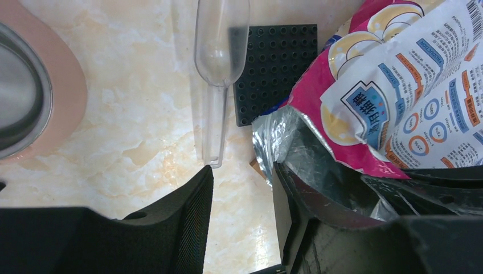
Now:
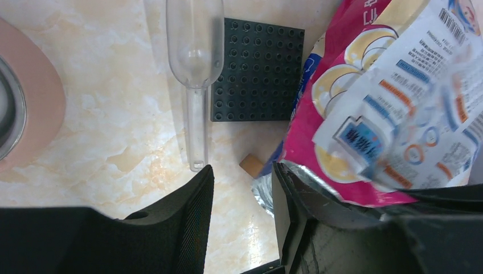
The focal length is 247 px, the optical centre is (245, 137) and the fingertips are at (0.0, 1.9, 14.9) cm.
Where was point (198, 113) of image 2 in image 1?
[218, 110]
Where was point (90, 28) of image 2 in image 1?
[114, 27]
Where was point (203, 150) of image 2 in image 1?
[219, 147]
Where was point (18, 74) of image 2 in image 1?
[47, 66]
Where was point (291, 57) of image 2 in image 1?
[307, 54]
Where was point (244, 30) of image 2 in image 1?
[258, 35]
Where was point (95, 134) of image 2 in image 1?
[113, 128]
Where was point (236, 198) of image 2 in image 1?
[245, 197]
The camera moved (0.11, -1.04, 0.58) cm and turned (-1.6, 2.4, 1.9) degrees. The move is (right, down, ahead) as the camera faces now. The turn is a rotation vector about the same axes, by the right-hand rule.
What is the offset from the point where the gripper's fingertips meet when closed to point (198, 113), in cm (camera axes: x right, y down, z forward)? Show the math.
In image 1: (218, 110)
Lens distortion: small
Corrected for the turn = (218, 110) rotated by (1.6, -2.4, -1.9) degrees = (206, 104)
Parallax in y = 104 - 113 = -9 px, too small to triangulate
Estimated depth ≈ 32.1 cm
Right of the camera = (x - centre x) * depth / focal length = (198 - 245) * 32.1 / 247 = -6.1 cm
Down from the camera = (y - centre y) * depth / focal length = (113 - 137) * 32.1 / 247 = -3.1 cm
Offset = (right, down, depth) - fingertips = (-6.1, -3.1, 32.1) - (0.0, 1.9, 14.9) = (-6.1, -5.0, 17.2) cm
Between the fingers? no
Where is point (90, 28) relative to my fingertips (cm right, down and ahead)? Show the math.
In image 1: (114, 27)
Lens distortion: small
Corrected for the turn = (114, 27) rotated by (1.6, -2.4, -1.9) degrees = (95, 21)
Parallax in y = 21 - 28 = -7 px, too small to triangulate
Estimated depth ≈ 25.4 cm
Right of the camera ≈ -16.2 cm
Down from the camera ≈ -11.3 cm
Offset = (right, down, depth) - fingertips = (-16.2, -11.3, 25.4) - (0.0, 1.9, 14.9) = (-16.2, -13.2, 10.5) cm
Between the fingers? no
